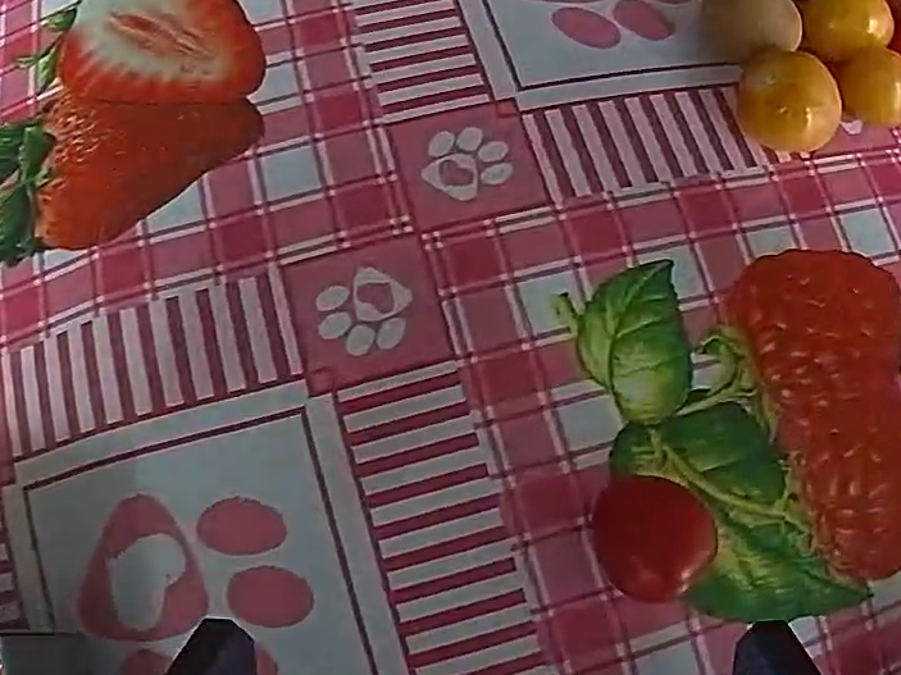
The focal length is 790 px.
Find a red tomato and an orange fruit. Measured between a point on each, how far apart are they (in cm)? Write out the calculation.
Red tomato: pixel (653, 532), depth ≈ 13.7 cm
Orange fruit: pixel (788, 104), depth ≈ 15.7 cm
Offset across the image ≈ 9.7 cm
Depth offset = 15.7 - 13.7 = 2.0 cm
Distance = sqrt(offset across the image^2 + depth offset^2) = sqrt(9.7^2 + 2.0^2) = 9.9 cm
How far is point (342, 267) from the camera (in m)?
0.159
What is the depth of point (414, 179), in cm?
16.4
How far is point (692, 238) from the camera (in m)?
0.167
